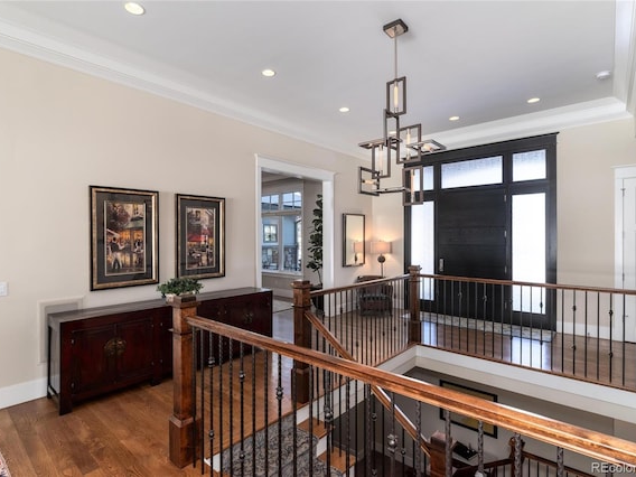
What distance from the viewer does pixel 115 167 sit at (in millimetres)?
3626

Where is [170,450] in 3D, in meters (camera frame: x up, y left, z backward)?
(-1.47, 1.02, -2.35)

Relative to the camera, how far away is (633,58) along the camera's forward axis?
356cm

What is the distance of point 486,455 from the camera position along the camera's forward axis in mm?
5716

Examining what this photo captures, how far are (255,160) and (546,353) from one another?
4757mm

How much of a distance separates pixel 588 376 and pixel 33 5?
6449 mm

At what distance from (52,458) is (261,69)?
3.97 m

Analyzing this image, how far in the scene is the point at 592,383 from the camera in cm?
379

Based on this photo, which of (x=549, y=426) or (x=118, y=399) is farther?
(x=118, y=399)

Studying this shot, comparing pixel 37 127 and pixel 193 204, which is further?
pixel 193 204

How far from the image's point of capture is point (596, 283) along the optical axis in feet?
17.0

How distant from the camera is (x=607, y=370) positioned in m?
4.07

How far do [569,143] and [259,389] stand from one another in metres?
5.72

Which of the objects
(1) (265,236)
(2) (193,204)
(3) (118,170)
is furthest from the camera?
(1) (265,236)

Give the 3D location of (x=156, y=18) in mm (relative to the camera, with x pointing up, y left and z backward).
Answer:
(1922, 1417, -2961)

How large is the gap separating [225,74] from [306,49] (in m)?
1.07

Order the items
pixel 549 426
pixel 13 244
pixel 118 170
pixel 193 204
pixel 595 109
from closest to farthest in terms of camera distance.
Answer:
pixel 549 426
pixel 13 244
pixel 118 170
pixel 193 204
pixel 595 109

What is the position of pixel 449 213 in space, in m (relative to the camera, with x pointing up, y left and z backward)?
(0.47, -2.45, -6.54)

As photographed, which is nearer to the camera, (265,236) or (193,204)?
(193,204)

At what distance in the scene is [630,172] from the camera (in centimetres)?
496

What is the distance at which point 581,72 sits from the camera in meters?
4.13

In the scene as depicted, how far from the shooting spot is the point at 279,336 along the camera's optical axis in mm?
5247

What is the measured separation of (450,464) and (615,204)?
5540 millimetres
